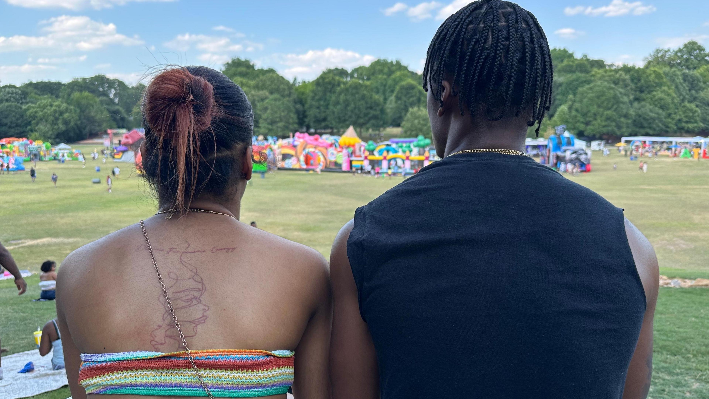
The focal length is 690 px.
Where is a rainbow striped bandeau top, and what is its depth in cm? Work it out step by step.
Pixel: (183, 375)
Opposite edges: (79, 373), (291, 373)
Apparent size = 291 - 79 = 212 px
Physical size ≈ 31.3 cm
Depth = focal length × physical size / apparent size = 690 × 31.3 / 212 = 101.9 cm
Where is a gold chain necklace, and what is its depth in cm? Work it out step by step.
Pixel: (191, 210)
Opposite edges: (156, 213), (238, 219)
Apparent size = √((238 - 156)² + (219 - 213)²) = 82 px
Physical size ≈ 13.7 cm
Depth = focal length × physical size / apparent size = 690 × 13.7 / 82 = 115.3 cm
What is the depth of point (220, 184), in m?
1.18
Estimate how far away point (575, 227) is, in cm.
93.8
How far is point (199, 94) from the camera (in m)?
1.14
